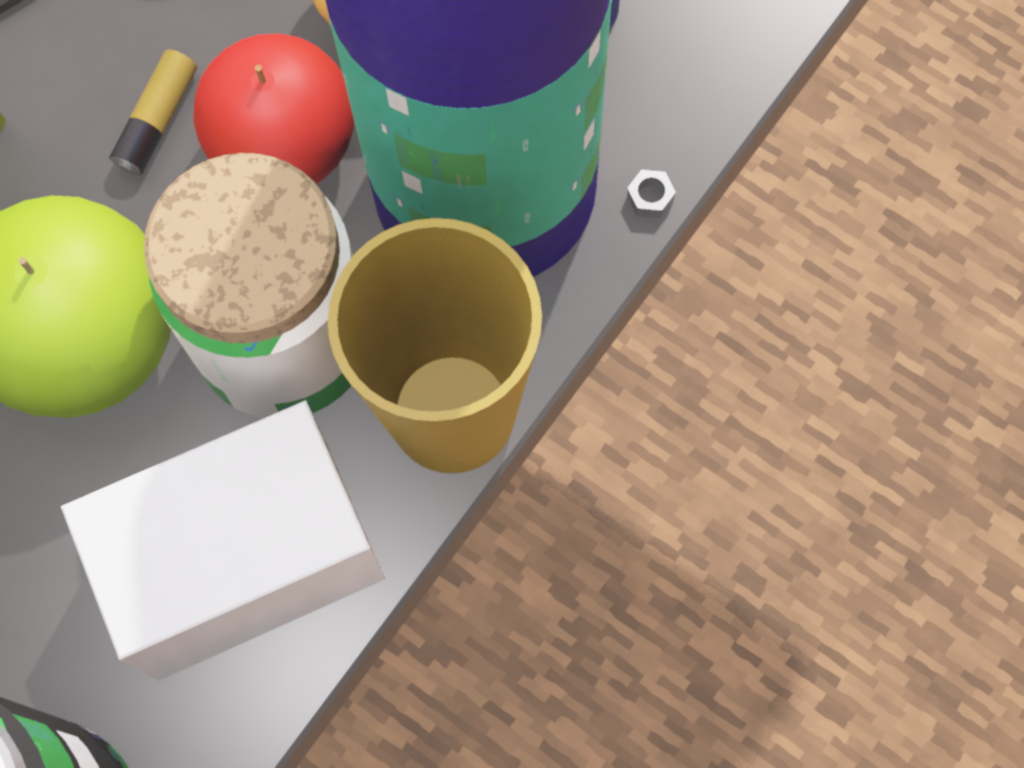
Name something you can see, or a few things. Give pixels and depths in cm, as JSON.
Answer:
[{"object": "box", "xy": [222, 544], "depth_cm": 55.7}, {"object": "jar", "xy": [250, 280], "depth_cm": 53.9}]

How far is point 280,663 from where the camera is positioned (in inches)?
23.83

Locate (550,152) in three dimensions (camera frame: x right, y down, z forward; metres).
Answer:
(0.013, -0.075, 0.545)

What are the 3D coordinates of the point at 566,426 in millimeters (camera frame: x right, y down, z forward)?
(47, 37, 1447)

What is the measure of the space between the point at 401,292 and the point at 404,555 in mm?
105

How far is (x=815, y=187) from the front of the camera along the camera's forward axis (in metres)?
1.507

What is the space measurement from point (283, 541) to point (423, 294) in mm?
98

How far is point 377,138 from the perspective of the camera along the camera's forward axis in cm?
54.8

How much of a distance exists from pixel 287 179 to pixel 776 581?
0.934 m

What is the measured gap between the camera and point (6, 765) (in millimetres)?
457

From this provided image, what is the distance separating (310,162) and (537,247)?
9.0cm

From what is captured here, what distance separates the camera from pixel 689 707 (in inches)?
54.16

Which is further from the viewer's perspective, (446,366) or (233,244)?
(446,366)

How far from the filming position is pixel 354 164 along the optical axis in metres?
0.661

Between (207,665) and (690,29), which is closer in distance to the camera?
(207,665)

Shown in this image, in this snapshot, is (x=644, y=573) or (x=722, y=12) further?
(x=644, y=573)

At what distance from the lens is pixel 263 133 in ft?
2.001

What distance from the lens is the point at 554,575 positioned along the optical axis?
1409 mm
